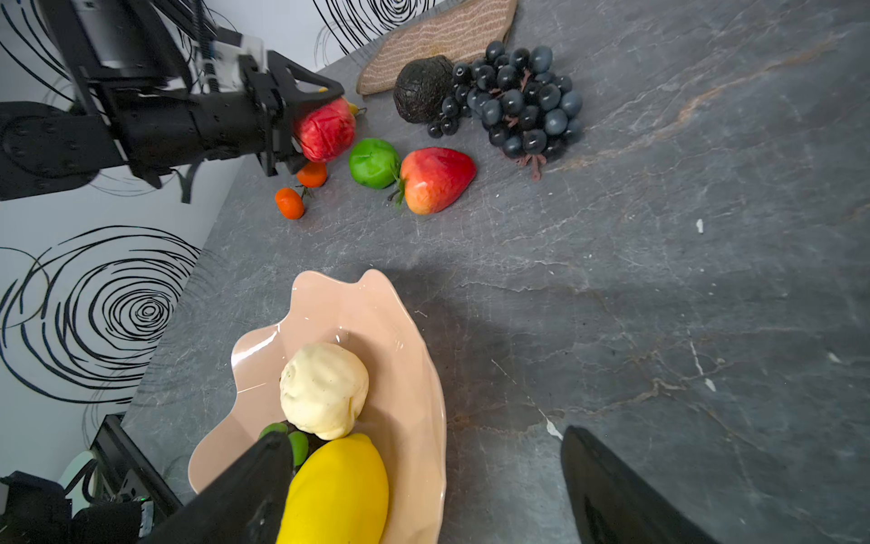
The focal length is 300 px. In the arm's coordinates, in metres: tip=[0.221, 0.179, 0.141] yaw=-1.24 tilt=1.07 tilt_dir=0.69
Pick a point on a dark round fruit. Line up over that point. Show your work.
Dark round fruit: at (542, 53)
Going straight down, the gripper lands at: (535, 443)
Error right in the image ≈ 0.065 m
Error up in the image ≈ 0.261 m
Image right, in the arm's axes = (cos(yaw), sin(yaw)) = (cos(-1.24), sin(-1.24)) = (0.325, -0.946)
Image up, in the arm's axes = (-sin(yaw), cos(yaw)) = (0.946, 0.325)
Move = error right × image right + error up × image up = 0.065 × (0.325, -0.946) + 0.261 × (0.946, 0.325) = (0.268, 0.023) m
New position = tip + move = (0.221, 0.179) + (0.268, 0.023) = (0.489, 0.202) m
Length of the move = √(0.268² + 0.023²) = 0.269 m
Lined up before the move (within 0.02 m)? 0.269 ≥ 0.02, so no
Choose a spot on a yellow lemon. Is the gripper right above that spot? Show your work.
Yellow lemon: at (340, 492)
Going straight down, the gripper lands at: (535, 443)
Error right in the image ≈ -0.106 m
Error up in the image ≈ -0.024 m
Image right, in the arm's axes = (cos(yaw), sin(yaw)) = (cos(-1.24), sin(-1.24)) = (0.325, -0.946)
Image up, in the arm's axes = (-sin(yaw), cos(yaw)) = (0.946, 0.325)
Move = error right × image right + error up × image up = -0.106 × (0.325, -0.946) + (-0.024) × (0.946, 0.325) = (-0.057, 0.092) m
New position = tip + move = (0.221, 0.179) + (-0.057, 0.092) = (0.164, 0.271) m
Length of the move = √((-0.057)² + 0.092²) = 0.108 m
Lined up (within 0.02 m)? 0.108 ≥ 0.02, so no
